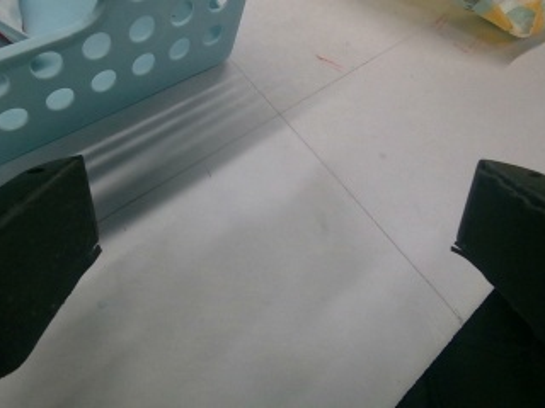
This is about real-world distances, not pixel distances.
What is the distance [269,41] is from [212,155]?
0.069 m

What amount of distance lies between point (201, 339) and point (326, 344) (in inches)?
1.64

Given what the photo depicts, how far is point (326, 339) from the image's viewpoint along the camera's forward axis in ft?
0.412

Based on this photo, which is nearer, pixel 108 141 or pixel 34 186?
pixel 34 186

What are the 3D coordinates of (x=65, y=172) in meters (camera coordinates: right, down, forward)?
(-0.042, -0.006, 0.073)

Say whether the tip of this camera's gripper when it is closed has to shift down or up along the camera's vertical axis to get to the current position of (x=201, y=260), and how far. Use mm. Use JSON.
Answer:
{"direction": "down", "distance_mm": 24}

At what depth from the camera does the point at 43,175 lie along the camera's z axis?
0.229 ft

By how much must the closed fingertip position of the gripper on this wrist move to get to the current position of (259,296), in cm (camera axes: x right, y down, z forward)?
(-0.3, 3.6, 1.8)

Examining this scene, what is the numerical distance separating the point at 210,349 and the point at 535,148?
0.180 meters

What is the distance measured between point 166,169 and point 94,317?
56 millimetres

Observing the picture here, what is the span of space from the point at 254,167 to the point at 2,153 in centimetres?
8.7

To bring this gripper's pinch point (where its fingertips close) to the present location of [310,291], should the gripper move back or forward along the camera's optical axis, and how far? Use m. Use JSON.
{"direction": "forward", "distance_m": 0.023}

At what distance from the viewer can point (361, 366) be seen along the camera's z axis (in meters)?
0.125

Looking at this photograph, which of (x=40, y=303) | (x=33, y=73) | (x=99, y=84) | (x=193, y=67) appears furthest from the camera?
(x=193, y=67)

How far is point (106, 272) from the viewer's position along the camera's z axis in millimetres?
117

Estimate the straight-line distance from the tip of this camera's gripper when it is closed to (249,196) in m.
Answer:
0.033

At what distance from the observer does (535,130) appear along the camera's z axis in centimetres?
19.3

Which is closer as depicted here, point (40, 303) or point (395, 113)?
point (40, 303)

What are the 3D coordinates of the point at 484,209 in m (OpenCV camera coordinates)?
(0.045, 0.001, 0.081)

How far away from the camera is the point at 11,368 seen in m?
0.060

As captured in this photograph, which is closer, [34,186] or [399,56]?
[34,186]

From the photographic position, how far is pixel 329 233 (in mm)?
142

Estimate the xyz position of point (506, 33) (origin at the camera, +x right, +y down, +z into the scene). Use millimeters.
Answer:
(135, -99, 220)

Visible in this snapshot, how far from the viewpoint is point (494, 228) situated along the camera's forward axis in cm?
7.9

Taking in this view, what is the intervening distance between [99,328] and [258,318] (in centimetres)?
5.0

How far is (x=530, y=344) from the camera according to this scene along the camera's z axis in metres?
0.140

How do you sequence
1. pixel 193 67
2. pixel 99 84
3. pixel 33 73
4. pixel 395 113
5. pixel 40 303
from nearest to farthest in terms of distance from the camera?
pixel 40 303
pixel 33 73
pixel 99 84
pixel 193 67
pixel 395 113
